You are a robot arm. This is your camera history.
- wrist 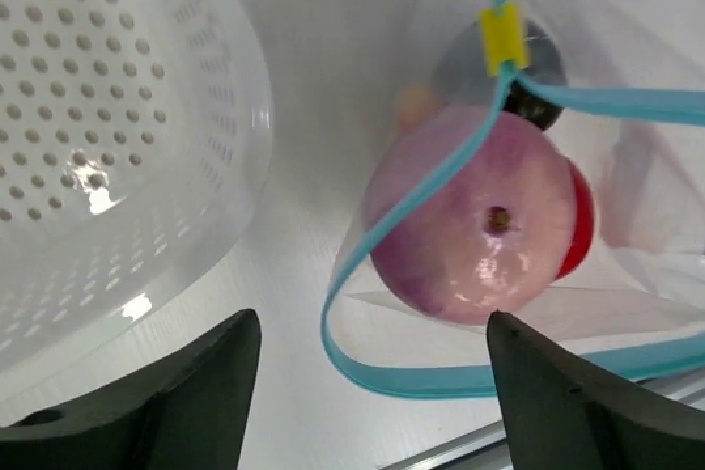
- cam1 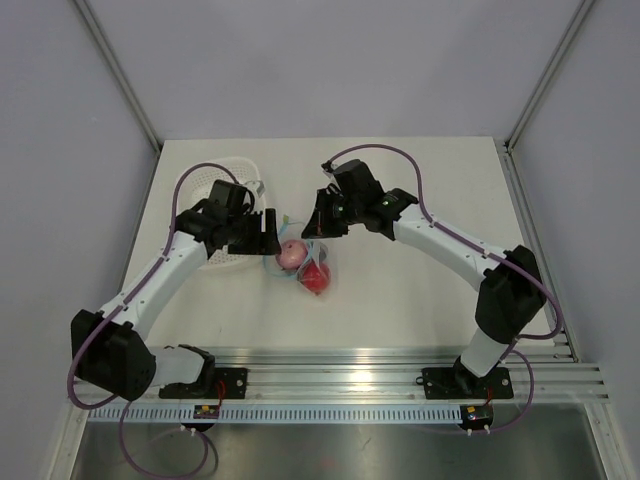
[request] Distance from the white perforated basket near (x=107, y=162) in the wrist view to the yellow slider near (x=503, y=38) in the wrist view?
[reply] 20.6 cm
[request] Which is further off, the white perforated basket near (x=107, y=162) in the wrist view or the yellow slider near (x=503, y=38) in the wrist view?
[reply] the white perforated basket
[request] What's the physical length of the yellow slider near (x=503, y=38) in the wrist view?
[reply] 1.3 cm
